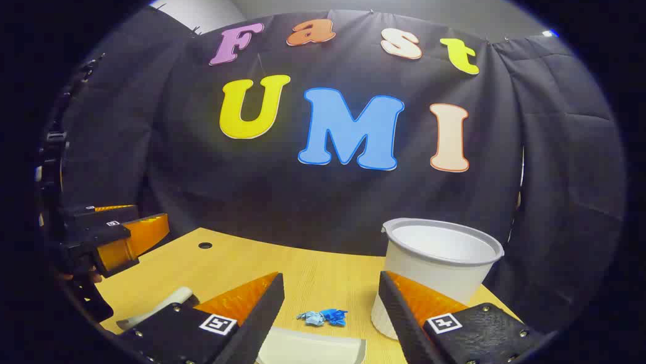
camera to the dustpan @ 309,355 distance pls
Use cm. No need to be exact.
I'd estimate 19 cm.

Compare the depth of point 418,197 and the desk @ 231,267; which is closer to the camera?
The desk @ 231,267 is closer to the camera.

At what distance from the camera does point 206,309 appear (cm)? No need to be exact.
Looks like 7 cm.

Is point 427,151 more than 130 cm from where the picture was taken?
no

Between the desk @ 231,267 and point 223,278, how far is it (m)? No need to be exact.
Best guess: 0.06 m.

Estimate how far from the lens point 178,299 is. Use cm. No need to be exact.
Roughly 22 cm.

